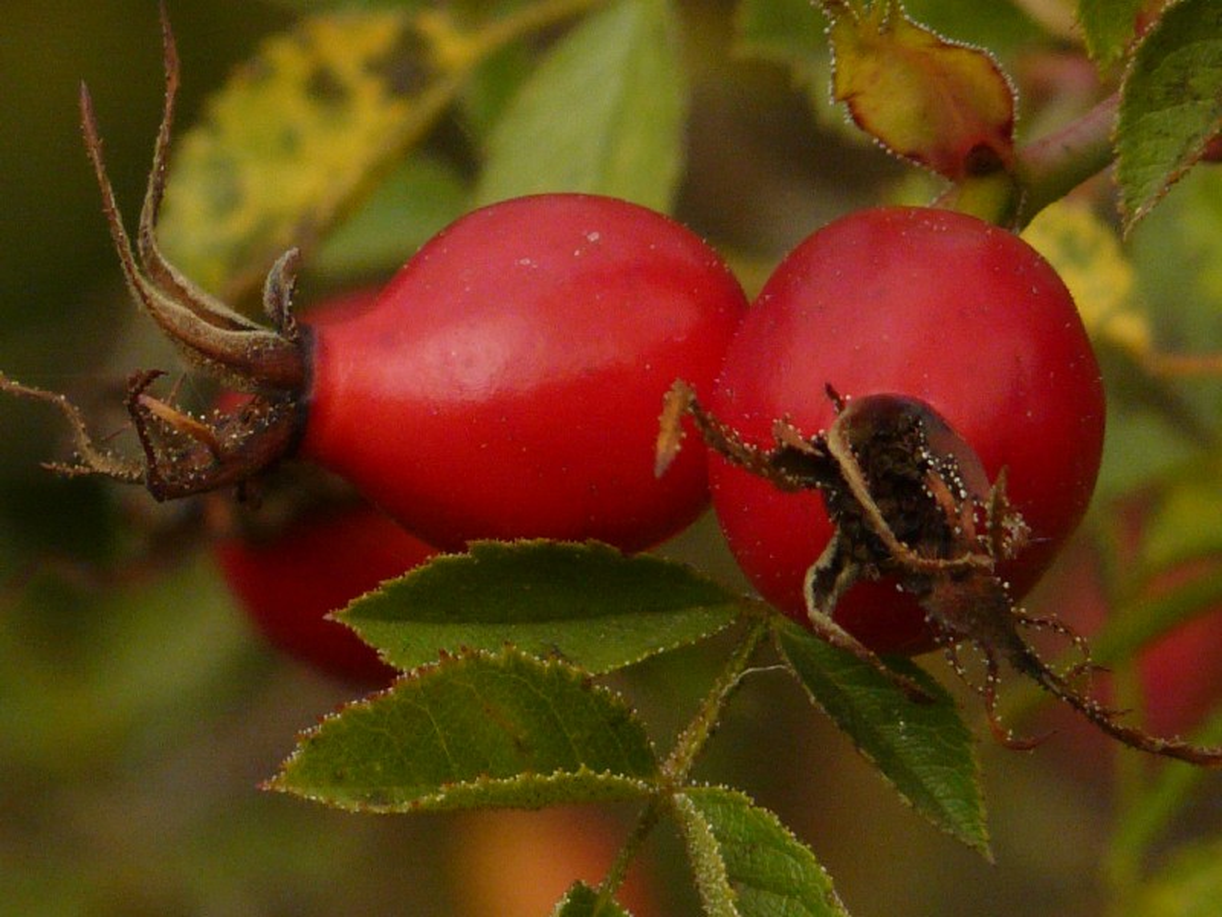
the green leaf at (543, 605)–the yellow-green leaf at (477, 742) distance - 0.008 m
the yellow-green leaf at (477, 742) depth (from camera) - 0.097 m
